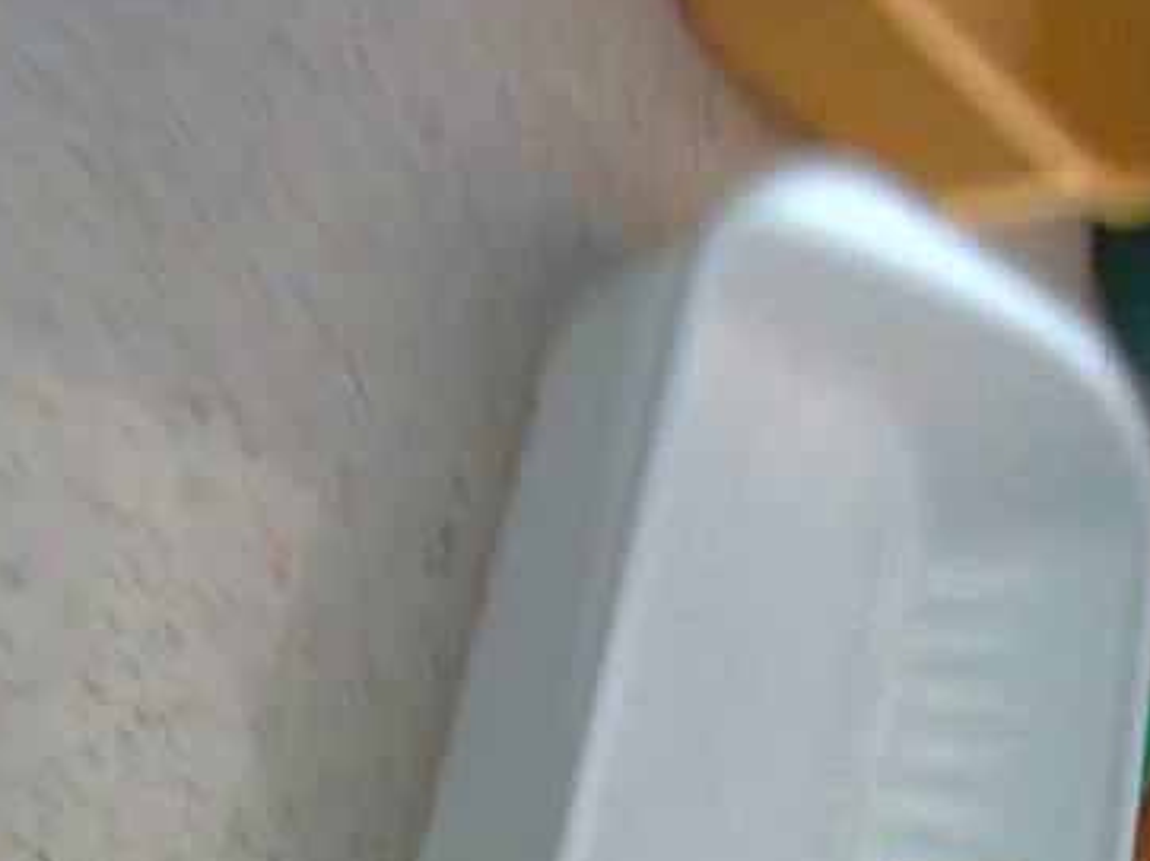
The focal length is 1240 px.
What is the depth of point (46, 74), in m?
0.238
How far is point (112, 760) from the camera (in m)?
0.233
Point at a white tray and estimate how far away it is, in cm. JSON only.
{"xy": [818, 633], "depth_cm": 33.3}
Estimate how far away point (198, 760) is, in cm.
24.2
